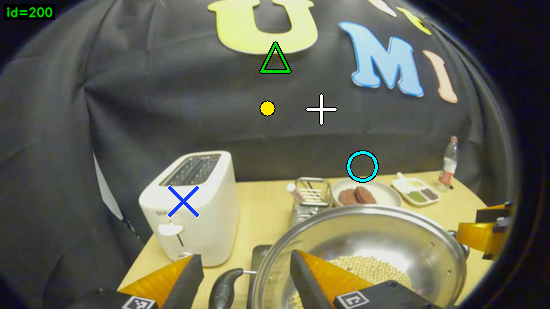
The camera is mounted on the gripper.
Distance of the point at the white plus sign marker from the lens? ~54.7 centimetres
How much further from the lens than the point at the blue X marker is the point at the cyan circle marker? ~41.1 centimetres
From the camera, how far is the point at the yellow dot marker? ~52.9 centimetres
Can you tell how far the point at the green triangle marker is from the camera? ~47.8 centimetres
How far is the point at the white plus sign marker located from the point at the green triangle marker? ~22.4 centimetres
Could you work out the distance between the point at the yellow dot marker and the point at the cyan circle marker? ~40.1 centimetres
